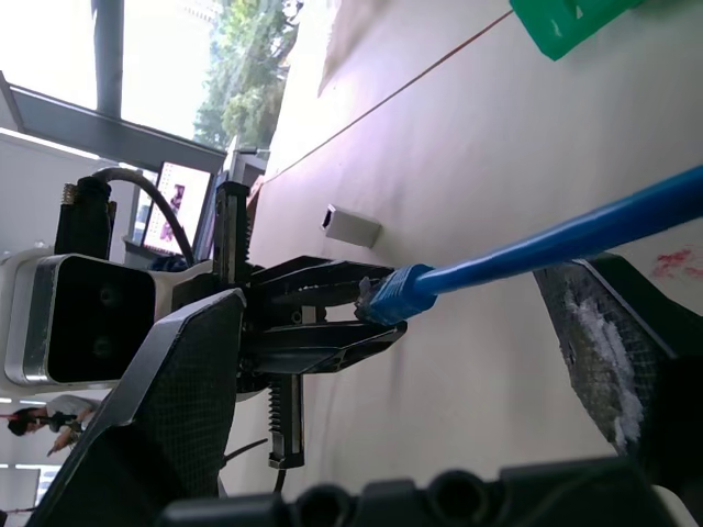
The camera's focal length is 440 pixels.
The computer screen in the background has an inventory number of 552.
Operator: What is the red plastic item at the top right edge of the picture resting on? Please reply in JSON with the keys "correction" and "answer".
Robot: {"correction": "The plastic item at the top right edge is green, not red.", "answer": "It is resting on a pale tabletop."}
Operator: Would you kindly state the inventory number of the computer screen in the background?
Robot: The inventory number of the computer screen is 552.
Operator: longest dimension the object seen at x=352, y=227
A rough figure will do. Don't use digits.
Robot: forty millimetres
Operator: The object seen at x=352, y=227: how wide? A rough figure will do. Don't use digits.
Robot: twenty-one millimetres
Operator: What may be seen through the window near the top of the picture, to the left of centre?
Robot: A leafy green tree may be seen through the window.
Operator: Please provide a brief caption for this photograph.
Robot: Robot grippers and a blue-handled tool
